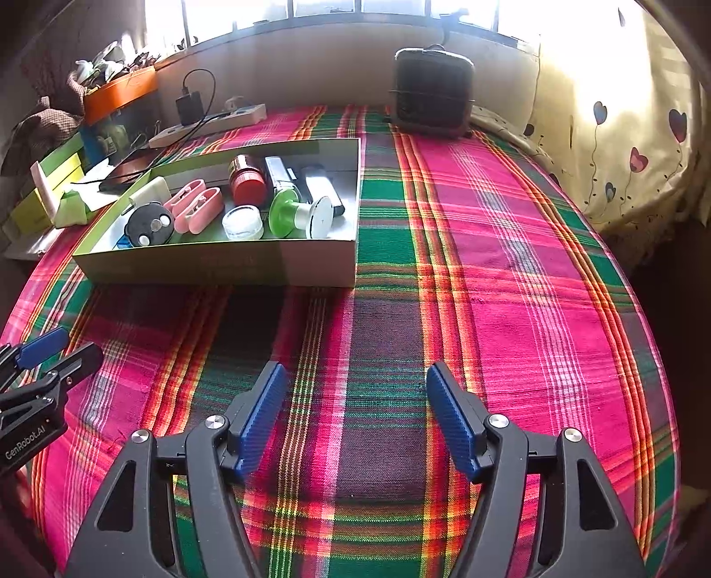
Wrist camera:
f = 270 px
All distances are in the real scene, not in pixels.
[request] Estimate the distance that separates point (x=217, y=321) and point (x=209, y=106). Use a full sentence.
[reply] The distance from point (x=217, y=321) to point (x=209, y=106) is 0.599 m.
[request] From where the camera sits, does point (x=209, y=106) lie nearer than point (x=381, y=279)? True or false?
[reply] false
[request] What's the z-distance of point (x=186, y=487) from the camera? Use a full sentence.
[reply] From where the picture was taken, point (x=186, y=487) is about 0.085 m away.
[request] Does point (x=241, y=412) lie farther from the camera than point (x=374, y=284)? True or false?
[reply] false
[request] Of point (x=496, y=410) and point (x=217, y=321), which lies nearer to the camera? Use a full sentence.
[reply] Of point (x=496, y=410) and point (x=217, y=321), nearest the camera position is point (x=496, y=410).
